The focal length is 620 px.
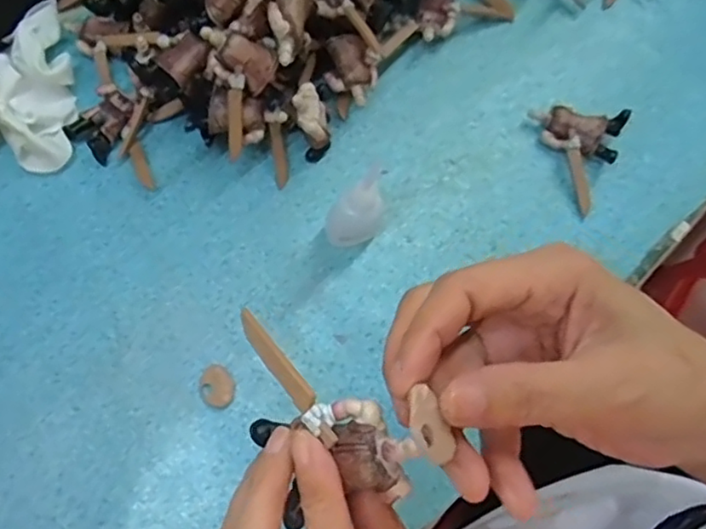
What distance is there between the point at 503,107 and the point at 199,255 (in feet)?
0.786

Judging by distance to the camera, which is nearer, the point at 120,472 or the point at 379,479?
the point at 379,479

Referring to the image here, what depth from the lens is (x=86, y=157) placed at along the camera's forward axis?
0.398m

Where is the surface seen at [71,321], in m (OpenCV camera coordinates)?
(-0.174, 0.035, 0.366)

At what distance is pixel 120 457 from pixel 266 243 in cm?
15.5

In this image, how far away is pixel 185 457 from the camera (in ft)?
1.143

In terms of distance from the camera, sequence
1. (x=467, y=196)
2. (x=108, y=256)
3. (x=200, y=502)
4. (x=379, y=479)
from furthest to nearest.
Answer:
(x=467, y=196) → (x=108, y=256) → (x=200, y=502) → (x=379, y=479)

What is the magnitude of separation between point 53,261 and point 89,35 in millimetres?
165

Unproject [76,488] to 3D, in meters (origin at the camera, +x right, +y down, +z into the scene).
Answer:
(-0.156, 0.127, 0.337)

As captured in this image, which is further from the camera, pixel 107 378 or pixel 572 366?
pixel 107 378

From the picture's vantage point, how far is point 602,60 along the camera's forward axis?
0.480m

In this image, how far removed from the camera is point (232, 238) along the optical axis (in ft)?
1.304

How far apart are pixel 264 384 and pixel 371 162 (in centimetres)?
16.7

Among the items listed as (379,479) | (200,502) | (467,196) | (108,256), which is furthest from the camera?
(467,196)

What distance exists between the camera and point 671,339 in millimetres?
213

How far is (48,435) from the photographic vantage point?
345 mm

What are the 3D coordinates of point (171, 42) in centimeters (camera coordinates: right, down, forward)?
(-11.4, -13.9, 37.2)

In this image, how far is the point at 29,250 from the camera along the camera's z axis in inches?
14.72

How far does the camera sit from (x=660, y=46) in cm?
49.6

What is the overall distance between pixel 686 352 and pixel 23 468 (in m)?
0.328

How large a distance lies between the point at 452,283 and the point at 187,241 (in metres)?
0.233

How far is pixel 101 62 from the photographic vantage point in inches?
15.97
